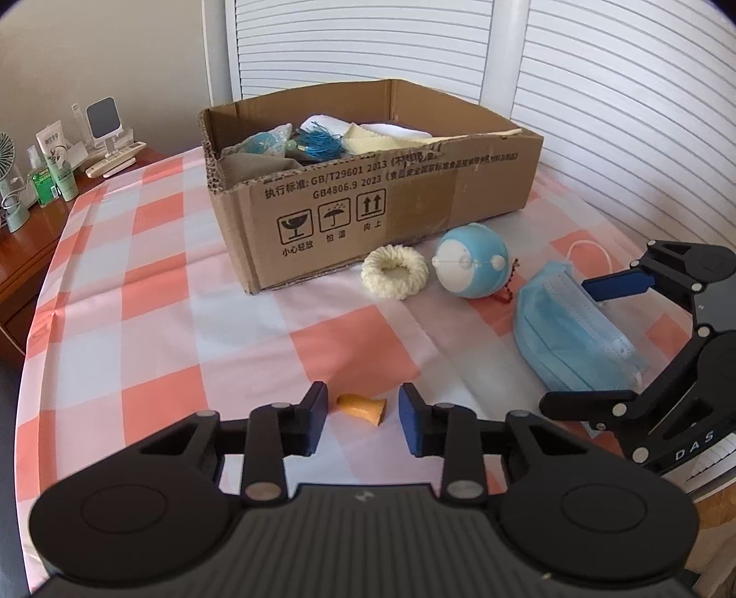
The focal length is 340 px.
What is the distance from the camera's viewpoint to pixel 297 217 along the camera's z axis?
7.13 inches

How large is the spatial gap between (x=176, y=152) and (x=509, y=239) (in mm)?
941

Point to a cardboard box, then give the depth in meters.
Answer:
(368, 197), 0.194 meters

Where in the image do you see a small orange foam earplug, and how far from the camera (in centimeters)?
(361, 407), 15.6 centimeters

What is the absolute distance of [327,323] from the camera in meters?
0.196

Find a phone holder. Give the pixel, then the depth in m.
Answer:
(104, 122), 0.435 m

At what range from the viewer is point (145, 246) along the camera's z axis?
243 mm

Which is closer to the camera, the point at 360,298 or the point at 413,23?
the point at 360,298

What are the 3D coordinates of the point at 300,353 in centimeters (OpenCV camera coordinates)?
(-3.4, 2.4, 18.2)

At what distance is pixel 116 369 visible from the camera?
0.549ft

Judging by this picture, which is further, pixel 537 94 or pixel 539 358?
pixel 537 94

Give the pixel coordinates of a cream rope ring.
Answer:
(395,277)

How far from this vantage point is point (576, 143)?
13.99 inches

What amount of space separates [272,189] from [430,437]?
135 mm

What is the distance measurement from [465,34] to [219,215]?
0.485 m

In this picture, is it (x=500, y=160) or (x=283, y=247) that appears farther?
(x=500, y=160)

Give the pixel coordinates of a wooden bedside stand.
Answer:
[27,257]

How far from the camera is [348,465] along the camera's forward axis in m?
0.142

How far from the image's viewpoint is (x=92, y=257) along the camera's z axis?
0.233 m

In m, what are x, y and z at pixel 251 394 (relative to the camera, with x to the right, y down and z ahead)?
(-0.057, 0.043, 0.165)

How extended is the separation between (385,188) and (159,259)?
0.180m

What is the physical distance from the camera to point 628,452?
4.18 inches

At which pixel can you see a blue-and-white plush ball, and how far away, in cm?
(471,263), 18.1 cm
